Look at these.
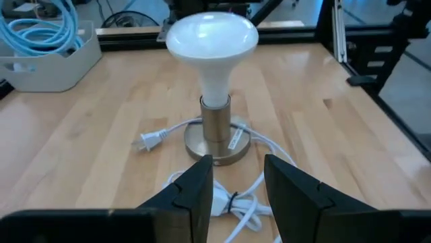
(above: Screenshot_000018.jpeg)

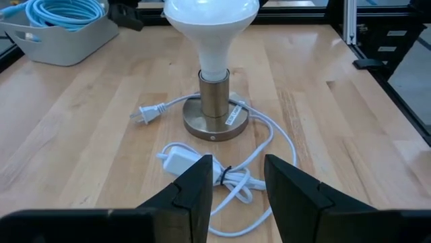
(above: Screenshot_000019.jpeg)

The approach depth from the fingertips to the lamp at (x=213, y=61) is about 16 centimeters.
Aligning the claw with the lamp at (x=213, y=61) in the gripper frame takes 1 centimeter left and 4 centimeters up.
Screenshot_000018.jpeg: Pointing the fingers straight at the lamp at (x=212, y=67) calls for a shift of 1 centimeter left and 3 centimeters up.
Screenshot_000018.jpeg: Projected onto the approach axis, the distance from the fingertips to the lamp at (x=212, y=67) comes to 11 centimeters.
